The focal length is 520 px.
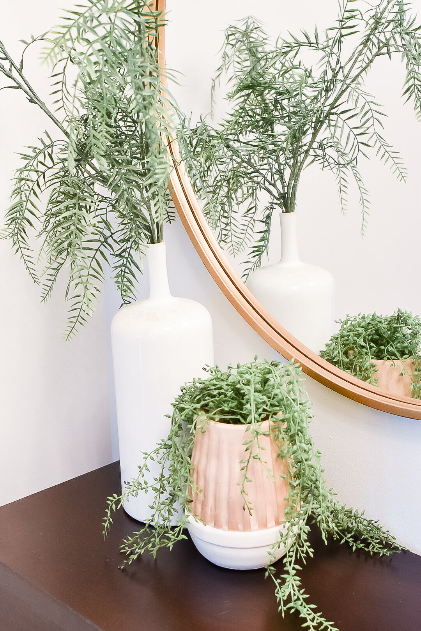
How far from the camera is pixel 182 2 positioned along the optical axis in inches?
31.4

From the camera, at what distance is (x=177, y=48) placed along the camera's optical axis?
0.82 metres

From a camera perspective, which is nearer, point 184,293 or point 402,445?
point 402,445

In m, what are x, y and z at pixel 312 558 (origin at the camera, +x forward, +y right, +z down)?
(0.68, 0.13, 0.31)

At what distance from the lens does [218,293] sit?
84cm

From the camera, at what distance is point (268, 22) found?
27.9 inches

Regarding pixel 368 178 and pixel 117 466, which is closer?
pixel 368 178

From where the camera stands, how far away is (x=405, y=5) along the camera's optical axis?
60 centimetres

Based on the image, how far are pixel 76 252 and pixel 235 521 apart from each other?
1.43 feet

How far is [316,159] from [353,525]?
19.5 inches

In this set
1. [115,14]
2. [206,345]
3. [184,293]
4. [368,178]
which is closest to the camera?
[115,14]

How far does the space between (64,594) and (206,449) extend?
0.24m

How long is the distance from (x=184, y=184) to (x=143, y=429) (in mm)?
374

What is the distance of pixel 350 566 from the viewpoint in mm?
661

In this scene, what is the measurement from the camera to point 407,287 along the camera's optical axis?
63cm

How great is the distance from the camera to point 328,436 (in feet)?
2.48

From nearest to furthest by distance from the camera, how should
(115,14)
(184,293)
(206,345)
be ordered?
(115,14), (206,345), (184,293)

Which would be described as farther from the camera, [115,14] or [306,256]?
[306,256]

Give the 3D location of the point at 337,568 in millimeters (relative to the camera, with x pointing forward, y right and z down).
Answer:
(657, 159, 317)

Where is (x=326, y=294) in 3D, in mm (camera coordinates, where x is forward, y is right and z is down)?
(697, 155, -28)

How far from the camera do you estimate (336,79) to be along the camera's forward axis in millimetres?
661

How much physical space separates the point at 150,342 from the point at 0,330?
37cm

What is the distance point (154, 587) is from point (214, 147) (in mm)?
605
